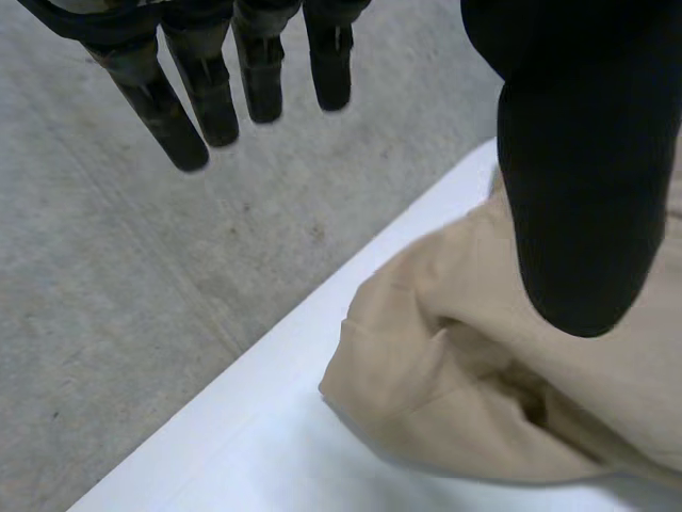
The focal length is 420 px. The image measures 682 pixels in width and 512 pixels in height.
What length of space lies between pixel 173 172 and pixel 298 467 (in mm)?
417

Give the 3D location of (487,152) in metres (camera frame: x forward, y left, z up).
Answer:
(0.813, -0.284, 0.210)

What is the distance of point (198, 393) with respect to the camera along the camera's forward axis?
0.585 m

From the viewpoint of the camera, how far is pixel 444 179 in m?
0.802

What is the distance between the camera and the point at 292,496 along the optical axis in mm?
315

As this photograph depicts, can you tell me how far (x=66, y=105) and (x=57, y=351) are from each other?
11.75 inches

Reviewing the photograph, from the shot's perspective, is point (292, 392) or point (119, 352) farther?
point (119, 352)

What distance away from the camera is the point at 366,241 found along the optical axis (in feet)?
2.411

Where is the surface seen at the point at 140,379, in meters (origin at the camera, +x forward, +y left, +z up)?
(0.545, 0.265, -0.157)

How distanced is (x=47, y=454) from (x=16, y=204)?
0.975ft

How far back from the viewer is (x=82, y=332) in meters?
0.512

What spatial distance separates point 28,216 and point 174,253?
167 mm

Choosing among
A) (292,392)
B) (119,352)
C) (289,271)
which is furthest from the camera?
(289,271)

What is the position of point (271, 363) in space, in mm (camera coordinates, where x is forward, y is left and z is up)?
(536, 91, -133)

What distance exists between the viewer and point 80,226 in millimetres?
511

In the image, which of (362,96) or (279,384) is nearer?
(279,384)

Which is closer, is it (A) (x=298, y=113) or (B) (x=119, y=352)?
(B) (x=119, y=352)

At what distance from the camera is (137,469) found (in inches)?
19.12

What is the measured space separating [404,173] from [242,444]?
550 millimetres

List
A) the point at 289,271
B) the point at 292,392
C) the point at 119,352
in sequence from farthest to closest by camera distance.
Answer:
the point at 289,271
the point at 119,352
the point at 292,392

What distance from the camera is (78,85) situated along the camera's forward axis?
510 mm

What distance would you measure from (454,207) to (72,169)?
0.520 metres

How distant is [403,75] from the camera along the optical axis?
780mm
